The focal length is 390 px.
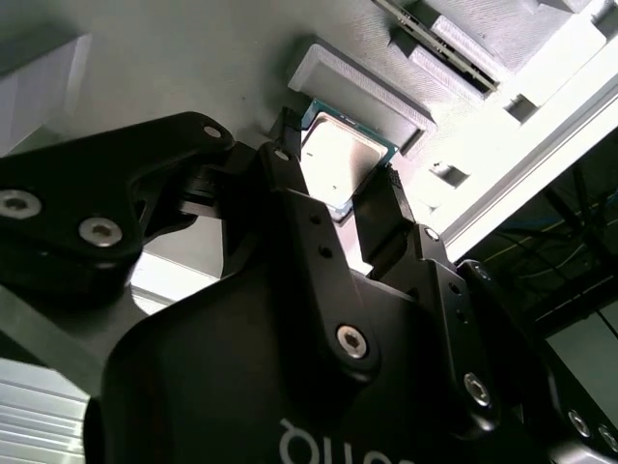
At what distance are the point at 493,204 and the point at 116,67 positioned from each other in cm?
18.0

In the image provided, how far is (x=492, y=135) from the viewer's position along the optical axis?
17.1 centimetres

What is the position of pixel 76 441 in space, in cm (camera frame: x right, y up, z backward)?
(-22.6, -20.7, -37.1)

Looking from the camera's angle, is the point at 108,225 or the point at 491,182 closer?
the point at 108,225

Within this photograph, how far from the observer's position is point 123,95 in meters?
0.148

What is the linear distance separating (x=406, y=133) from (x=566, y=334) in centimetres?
123.7

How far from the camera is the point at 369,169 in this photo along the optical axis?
0.155 metres

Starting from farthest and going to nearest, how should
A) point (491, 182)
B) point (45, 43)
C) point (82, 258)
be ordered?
point (491, 182), point (45, 43), point (82, 258)

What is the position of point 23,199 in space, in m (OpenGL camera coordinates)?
(-0.047, 0.005, -0.063)

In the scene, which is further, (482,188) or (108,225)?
(482,188)

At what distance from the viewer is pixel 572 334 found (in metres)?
1.089

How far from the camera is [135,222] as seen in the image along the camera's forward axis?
71 millimetres

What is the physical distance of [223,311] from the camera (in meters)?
0.069

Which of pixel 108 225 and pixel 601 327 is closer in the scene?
pixel 108 225

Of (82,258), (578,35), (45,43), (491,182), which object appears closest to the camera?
(82,258)

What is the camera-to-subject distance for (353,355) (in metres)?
0.066

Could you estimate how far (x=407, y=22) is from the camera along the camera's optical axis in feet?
0.397

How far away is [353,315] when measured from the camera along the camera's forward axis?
7.4 cm

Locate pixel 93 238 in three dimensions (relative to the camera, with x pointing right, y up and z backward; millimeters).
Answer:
(-36, -1, -64)

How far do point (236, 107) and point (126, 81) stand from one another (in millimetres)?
42

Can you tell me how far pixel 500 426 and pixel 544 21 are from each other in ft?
0.443

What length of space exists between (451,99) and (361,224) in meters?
0.062

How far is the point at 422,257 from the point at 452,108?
0.078 meters
